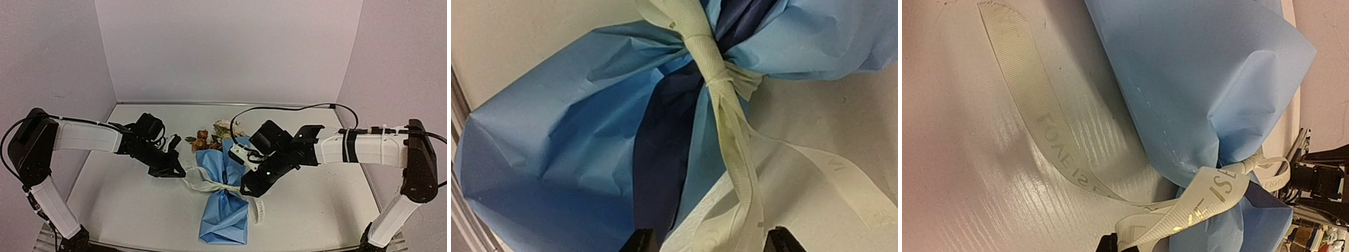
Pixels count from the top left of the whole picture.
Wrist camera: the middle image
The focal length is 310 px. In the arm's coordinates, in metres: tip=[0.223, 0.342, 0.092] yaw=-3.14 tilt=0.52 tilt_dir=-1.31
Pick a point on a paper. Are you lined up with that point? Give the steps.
Paper: at (546, 168)
Going straight down, the gripper lands at: (735, 174)
Offset right in the picture: about -0.099 m
Offset up in the picture: about 0.010 m
Picture right, in the arm's axes = (cos(yaw), sin(yaw)) = (cos(-3.14), sin(-3.14)) = (-1.000, -0.002)
Picture up, in the arm's axes = (-sin(yaw), cos(yaw)) = (0.002, -1.000)
Move = offset right * picture right + offset up * picture up = -0.099 * (-1.000, -0.002) + 0.010 * (0.002, -1.000) = (0.099, -0.010) m
New position = tip + move = (0.223, 0.342) + (0.099, -0.010) = (0.322, 0.332) m
Distance to move = sqrt(0.099^2 + (-0.010)^2) = 0.100 m
Lined up (within 0.02 m)? 0.100 >= 0.02, so no
